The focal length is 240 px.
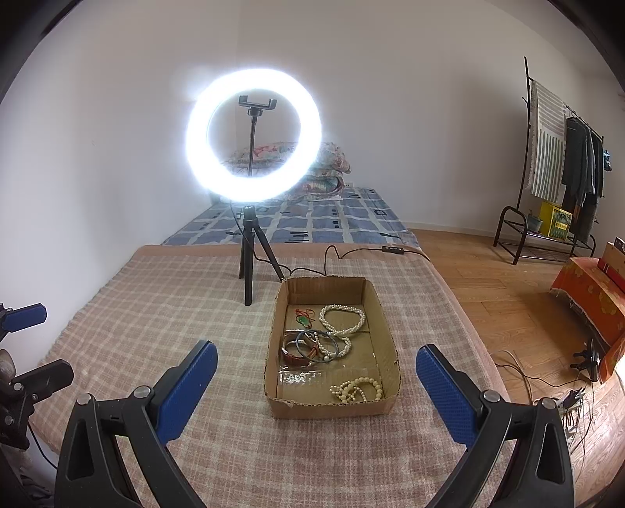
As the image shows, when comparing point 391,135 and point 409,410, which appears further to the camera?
point 391,135

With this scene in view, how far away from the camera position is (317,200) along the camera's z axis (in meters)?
1.289

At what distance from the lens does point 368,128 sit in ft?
4.820

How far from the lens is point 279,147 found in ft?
3.795

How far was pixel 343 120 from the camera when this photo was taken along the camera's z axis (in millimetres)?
1454

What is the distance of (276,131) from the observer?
147.9cm

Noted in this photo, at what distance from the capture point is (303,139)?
383 mm

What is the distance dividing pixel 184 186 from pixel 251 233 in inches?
29.97

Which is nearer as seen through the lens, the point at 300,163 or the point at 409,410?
the point at 409,410

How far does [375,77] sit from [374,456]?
1.942 m

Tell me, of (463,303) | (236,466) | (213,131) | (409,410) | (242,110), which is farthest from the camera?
(242,110)

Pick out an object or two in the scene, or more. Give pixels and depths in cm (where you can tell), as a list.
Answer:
- white pearl necklace [344,319]
- shallow cardboard tray [391,344]: 32.4 cm
- cream bead bracelet [354,389]
- brown strap [297,358]: 34.9 cm
- red cord [304,319]
- orange-covered box [590,289]

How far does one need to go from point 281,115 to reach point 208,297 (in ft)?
4.831

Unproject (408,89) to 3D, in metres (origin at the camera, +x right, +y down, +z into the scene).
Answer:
(0.681, -1.325, 1.271)

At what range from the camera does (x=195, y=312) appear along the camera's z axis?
0.467 m

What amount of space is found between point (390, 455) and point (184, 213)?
1.178 metres

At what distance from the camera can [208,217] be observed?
3.615ft

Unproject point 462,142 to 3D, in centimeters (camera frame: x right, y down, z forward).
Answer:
(116.0, -101.2, 142.0)
